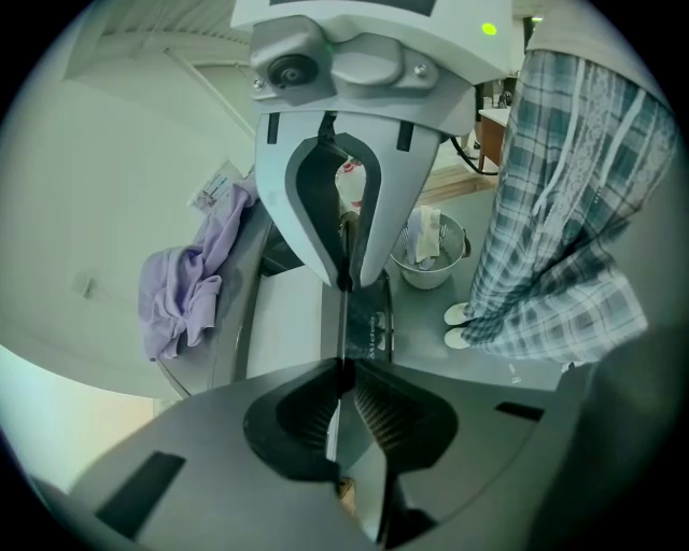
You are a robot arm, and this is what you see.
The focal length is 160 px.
Question: Tell me the depth offset from pixel 218,201 to the laundry basket @ 427,258. I need it in inches.
Answer: Depth difference is 21.6 inches.

Question: Depth to pixel 228,268, please. I need it in inches.
Answer: Around 8.3 inches.

Question: How distant is pixel 228,268 from pixel 218,201, in inches?
Answer: It's about 10.6 inches.

